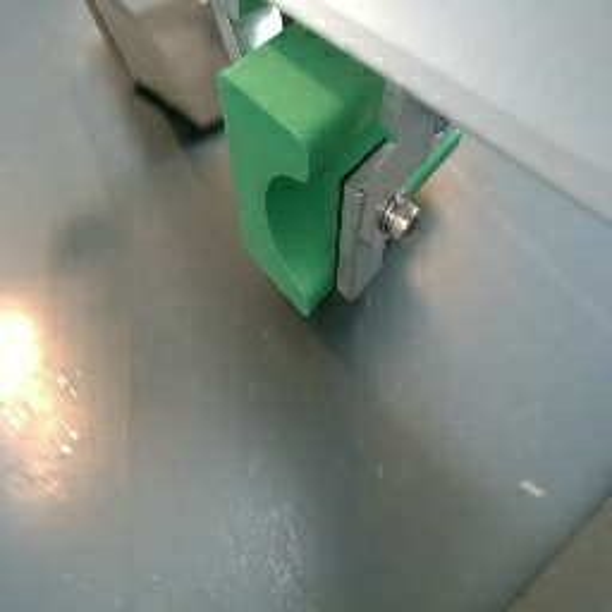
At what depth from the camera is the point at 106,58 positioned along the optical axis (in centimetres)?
25.1

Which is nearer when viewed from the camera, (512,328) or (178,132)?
(512,328)

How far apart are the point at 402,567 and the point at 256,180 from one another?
10.3cm

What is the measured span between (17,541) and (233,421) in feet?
0.247

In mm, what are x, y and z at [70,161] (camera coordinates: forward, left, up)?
(206, 127, 61)

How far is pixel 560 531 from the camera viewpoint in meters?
0.118

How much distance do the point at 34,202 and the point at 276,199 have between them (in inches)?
5.68

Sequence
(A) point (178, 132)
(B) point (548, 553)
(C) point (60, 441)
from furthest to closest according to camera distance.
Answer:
(A) point (178, 132)
(C) point (60, 441)
(B) point (548, 553)

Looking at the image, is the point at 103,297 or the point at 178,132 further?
the point at 178,132

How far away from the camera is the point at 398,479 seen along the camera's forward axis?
0.127 m

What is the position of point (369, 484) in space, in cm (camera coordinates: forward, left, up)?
(12.7, -2.4, -4.6)

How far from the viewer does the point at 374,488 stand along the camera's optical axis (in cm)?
12.6

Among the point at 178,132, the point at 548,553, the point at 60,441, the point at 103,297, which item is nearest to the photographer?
the point at 548,553

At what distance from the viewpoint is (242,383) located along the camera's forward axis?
145 millimetres

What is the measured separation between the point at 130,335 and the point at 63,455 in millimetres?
41

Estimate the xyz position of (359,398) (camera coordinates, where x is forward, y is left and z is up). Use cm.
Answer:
(14.0, -2.3, -2.6)

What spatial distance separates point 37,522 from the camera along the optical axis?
125 millimetres

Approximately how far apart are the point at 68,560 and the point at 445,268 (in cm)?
16.5

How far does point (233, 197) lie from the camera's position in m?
0.189

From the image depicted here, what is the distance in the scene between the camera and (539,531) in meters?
0.118

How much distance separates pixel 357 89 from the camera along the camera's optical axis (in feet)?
0.332

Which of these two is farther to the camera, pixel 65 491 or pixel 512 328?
pixel 512 328

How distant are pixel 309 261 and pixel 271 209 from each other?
22mm
